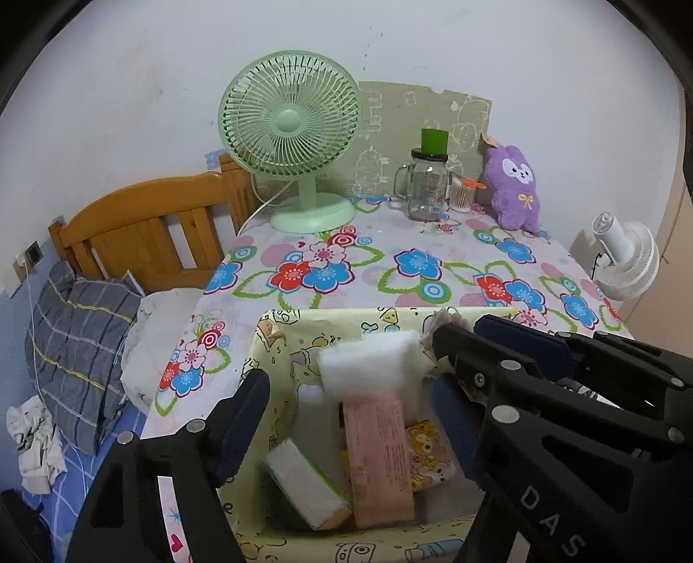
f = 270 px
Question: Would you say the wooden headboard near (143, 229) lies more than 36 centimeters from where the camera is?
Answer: yes

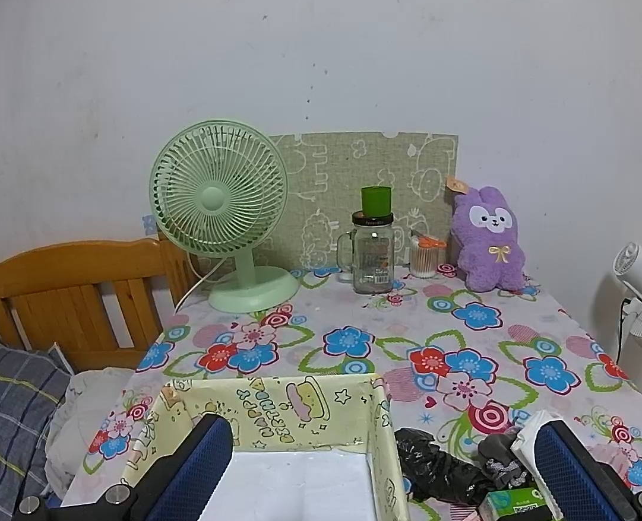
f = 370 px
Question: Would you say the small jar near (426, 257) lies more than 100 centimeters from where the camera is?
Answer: no

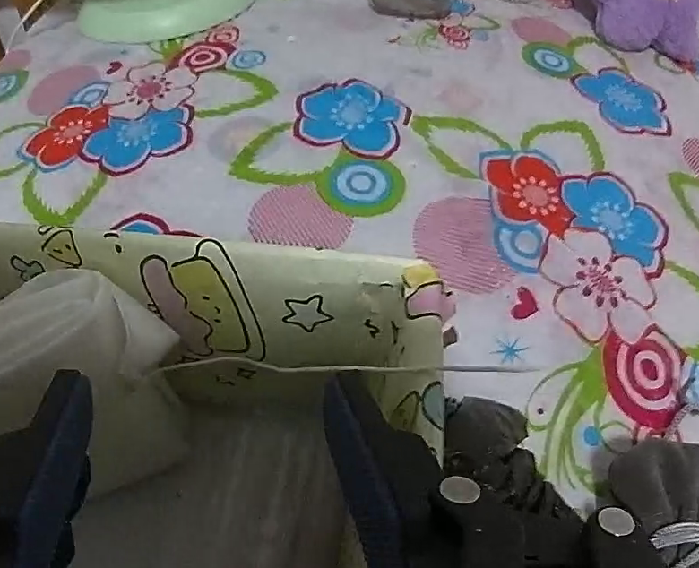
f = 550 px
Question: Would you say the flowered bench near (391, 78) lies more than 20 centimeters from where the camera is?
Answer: yes

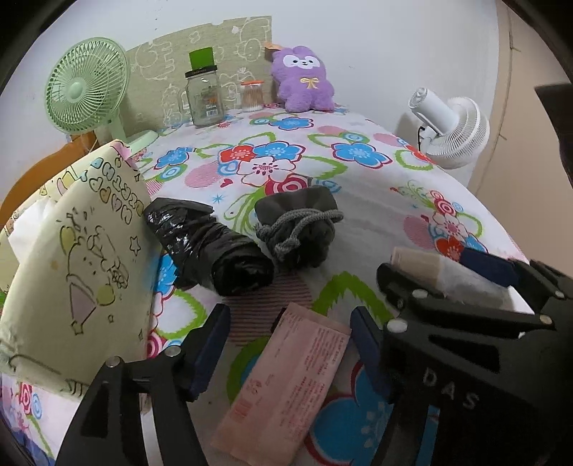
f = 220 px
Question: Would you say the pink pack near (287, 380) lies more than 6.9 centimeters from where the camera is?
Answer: yes

